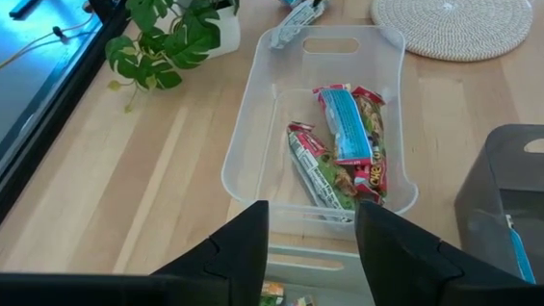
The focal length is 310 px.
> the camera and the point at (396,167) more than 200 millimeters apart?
Yes.
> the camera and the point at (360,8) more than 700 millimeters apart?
No.
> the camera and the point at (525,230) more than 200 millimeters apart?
Yes.
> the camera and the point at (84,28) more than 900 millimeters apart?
Yes.
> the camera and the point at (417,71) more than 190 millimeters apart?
Yes.
